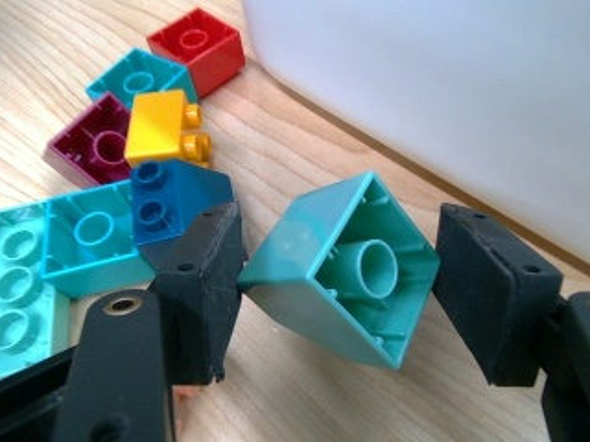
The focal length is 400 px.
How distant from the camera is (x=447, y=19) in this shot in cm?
10.0

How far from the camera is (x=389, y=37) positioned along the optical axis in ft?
0.385

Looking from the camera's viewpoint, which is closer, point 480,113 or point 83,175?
point 480,113

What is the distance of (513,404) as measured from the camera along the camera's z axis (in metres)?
0.118

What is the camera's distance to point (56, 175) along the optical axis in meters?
0.178

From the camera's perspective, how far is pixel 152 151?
0.455ft

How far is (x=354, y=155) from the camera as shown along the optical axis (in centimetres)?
17.1

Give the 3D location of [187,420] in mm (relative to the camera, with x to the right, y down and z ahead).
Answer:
(-33, 61, 124)

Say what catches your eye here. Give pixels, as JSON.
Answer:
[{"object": "tilted teal brick", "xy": [343, 269]}]

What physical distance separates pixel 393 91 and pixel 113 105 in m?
0.109

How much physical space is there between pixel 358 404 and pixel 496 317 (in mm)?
64

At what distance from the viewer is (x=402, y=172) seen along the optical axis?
6.48 inches

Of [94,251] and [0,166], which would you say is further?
[0,166]

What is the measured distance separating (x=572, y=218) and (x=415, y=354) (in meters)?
0.064

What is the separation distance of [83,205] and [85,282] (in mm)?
28

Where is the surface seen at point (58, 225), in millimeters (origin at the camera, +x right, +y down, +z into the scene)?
(-81, 2, 140)

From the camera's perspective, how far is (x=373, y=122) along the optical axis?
0.153 meters

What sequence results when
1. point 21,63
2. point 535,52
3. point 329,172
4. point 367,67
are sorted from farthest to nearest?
point 21,63 > point 329,172 > point 367,67 > point 535,52
